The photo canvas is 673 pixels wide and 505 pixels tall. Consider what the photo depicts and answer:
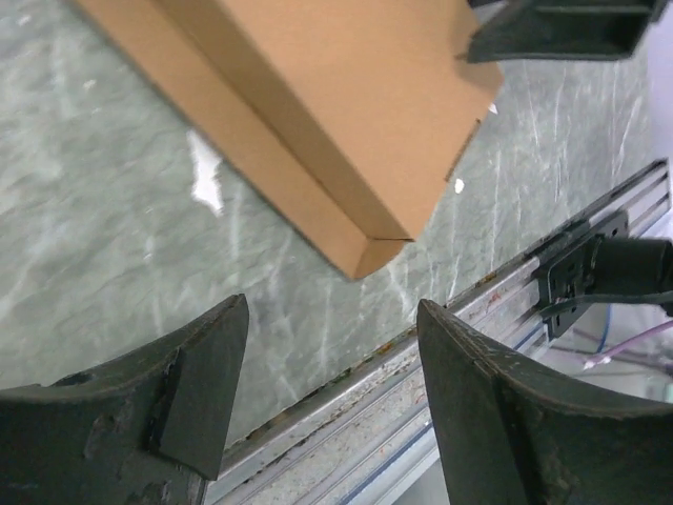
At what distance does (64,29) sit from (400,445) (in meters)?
0.266

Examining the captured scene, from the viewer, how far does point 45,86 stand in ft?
0.456

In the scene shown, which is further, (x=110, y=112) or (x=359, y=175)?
(x=359, y=175)

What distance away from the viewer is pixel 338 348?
0.739ft

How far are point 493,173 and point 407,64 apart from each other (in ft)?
0.464

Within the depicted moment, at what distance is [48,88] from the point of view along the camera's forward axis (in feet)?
0.459

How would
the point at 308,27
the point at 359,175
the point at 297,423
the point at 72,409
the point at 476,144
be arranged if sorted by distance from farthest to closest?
the point at 476,144
the point at 297,423
the point at 359,175
the point at 308,27
the point at 72,409

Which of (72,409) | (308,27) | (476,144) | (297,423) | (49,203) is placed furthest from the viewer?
(476,144)

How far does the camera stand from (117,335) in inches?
6.18

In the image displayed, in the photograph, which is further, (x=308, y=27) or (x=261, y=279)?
(x=261, y=279)

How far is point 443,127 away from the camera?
0.218 m

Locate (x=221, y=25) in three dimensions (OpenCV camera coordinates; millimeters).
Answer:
(-42, -85, 151)

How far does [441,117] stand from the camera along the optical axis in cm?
21.7

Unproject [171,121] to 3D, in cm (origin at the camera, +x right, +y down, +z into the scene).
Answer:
(-6.6, -5.4, 16.5)

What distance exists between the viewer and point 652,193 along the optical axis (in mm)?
544

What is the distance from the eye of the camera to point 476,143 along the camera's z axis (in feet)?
0.962

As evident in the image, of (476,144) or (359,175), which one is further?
(476,144)

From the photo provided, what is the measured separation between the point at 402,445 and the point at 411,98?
206 millimetres

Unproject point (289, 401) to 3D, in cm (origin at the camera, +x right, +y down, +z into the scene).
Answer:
(-2.3, 7.4, 20.8)

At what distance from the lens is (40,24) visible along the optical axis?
5.41 inches

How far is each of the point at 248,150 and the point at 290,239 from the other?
0.046 m

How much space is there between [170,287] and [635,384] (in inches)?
26.36

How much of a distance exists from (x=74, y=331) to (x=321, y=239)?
114mm
